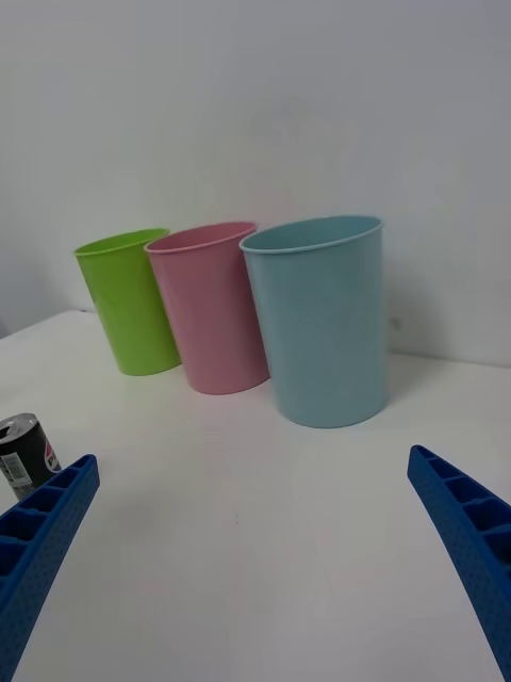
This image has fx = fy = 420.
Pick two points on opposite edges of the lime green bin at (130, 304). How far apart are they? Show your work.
True size ≈ 26.8 cm
Edge pixels: (121, 233), (133, 375)
Apparent size = √((133 - 121)² + (375 - 233)²) = 143 px
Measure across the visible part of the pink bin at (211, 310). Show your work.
True size ≈ 27.1 cm
Edge pixels: (198, 227), (235, 392)
Apparent size = √((235 - 198)² + (392 - 227)²) = 169 px
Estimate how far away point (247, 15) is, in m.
0.546
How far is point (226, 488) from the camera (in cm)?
44.5
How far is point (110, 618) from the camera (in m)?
0.334
